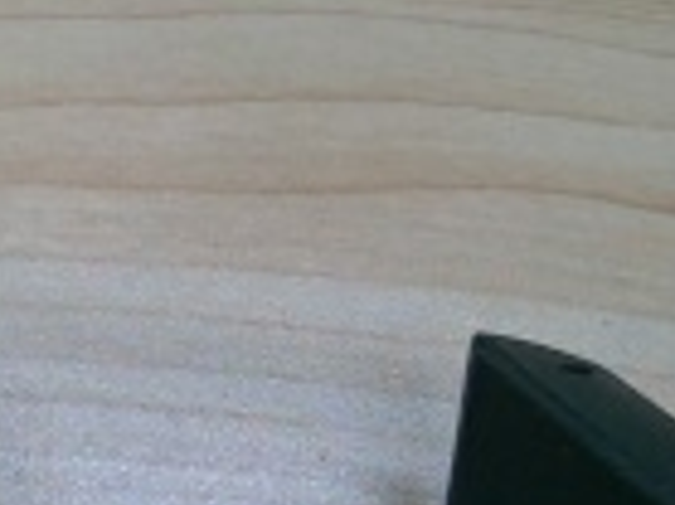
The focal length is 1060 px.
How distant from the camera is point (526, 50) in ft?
0.53

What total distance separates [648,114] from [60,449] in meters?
0.09

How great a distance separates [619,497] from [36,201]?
81 millimetres

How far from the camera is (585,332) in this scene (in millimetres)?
138

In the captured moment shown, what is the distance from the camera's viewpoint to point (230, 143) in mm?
142

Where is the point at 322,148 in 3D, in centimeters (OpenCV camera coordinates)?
(-0.3, -1.4, 14.5)

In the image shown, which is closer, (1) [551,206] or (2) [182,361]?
(2) [182,361]

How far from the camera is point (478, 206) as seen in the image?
14.5 cm

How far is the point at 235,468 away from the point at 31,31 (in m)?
0.07

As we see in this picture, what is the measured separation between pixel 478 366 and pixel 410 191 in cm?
5.1

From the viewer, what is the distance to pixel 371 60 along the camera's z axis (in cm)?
15.5

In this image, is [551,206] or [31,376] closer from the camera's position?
[31,376]

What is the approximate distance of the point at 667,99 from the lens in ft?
0.53

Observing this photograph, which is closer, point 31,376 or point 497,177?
point 31,376

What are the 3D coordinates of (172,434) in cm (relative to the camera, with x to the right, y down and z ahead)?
(-1.9, 2.1, 11.9)

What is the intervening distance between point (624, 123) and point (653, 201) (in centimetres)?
1.3

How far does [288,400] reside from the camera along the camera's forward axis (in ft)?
0.41

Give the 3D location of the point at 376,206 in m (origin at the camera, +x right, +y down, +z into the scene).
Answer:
(0.004, -0.006, 0.142)

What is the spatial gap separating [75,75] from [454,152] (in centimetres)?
5.2

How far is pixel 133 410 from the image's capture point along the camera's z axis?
119 mm

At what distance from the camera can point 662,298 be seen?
14.3cm
